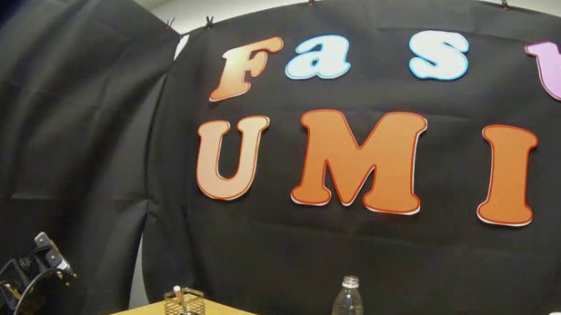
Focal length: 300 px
Question: what depth is the surface at 388,36 at
A) 487 mm B) 797 mm
Answer: B)

Question: Which is at a greater distance from the camera, the surface at 274,223 or the surface at 170,86?
A) the surface at 274,223 B) the surface at 170,86
Answer: B)

Question: Tell me the distance between the camera and the surface at 390,298.
A) 2886 mm B) 632 mm C) 296 mm D) 1350 mm
Answer: B)

Question: Find the distance between the surface at 326,171 and the camera.
A) 1257 mm B) 2015 mm C) 784 mm
Answer: C)

Question: How much distance separates the camera from the surface at 323,75?
A) 845 mm B) 260 mm C) 469 mm D) 144 mm
Answer: A)

